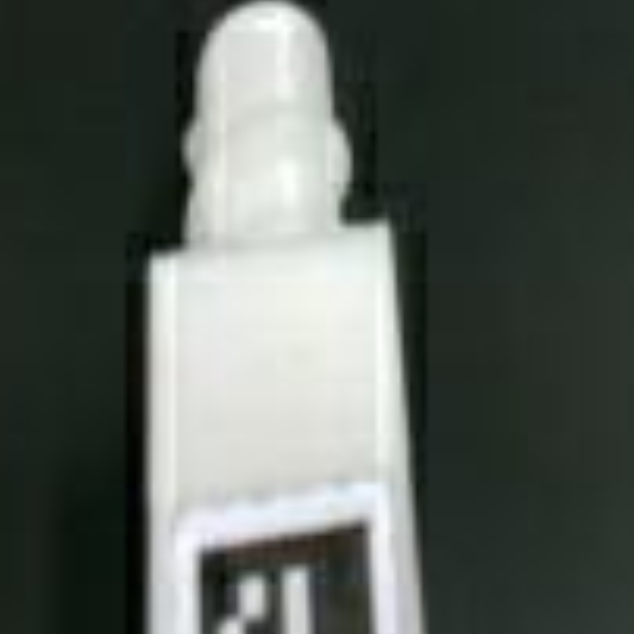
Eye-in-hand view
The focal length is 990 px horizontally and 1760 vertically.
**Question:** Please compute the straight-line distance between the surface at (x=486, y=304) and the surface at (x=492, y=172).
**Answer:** 14 millimeters.

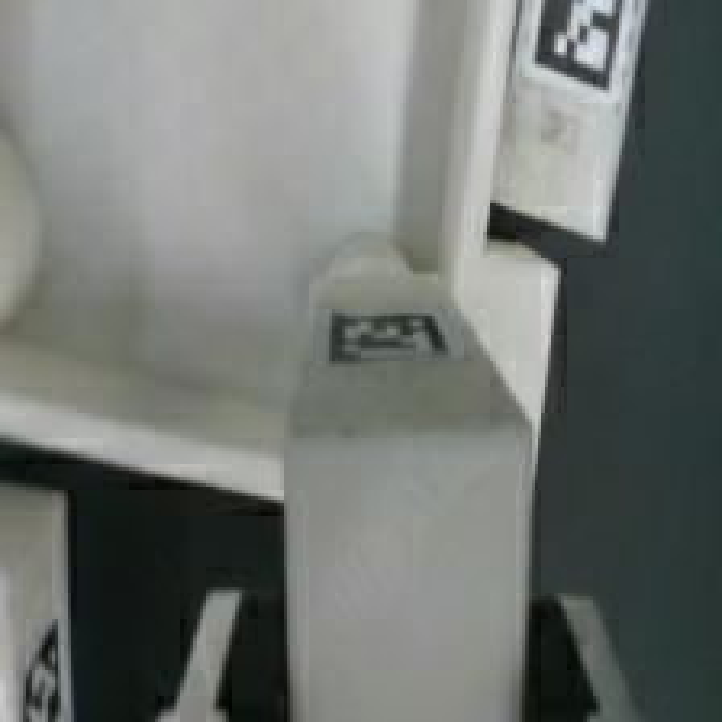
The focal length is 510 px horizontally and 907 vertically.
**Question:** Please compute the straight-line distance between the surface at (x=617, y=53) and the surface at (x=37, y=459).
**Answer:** 183 millimeters.

